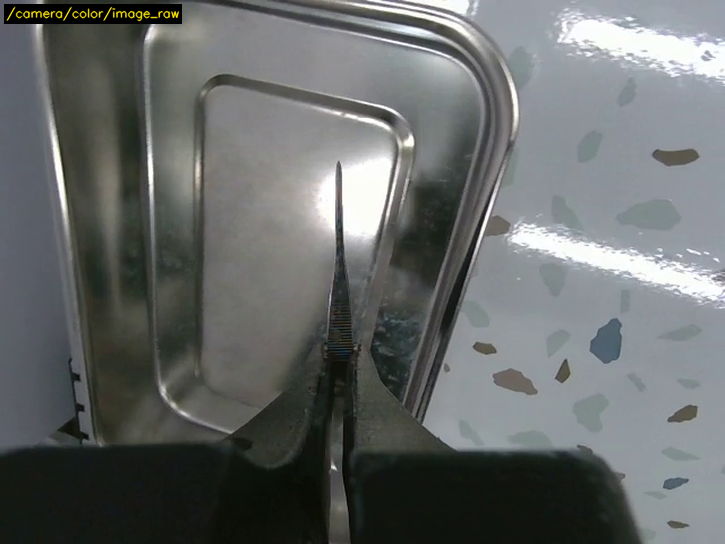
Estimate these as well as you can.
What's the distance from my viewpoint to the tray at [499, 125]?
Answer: Estimated at 6 inches.
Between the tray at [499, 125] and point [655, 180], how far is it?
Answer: roughly 2 inches
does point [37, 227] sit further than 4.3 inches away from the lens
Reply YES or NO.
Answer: YES
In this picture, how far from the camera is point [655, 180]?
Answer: The camera is 6 inches from point [655, 180].
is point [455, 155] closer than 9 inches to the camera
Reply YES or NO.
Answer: YES
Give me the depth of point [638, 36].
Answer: Point [638, 36] sits about 6 inches away.
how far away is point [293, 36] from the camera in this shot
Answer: Depth: 7 inches.
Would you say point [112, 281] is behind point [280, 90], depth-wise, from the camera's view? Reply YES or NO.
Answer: YES
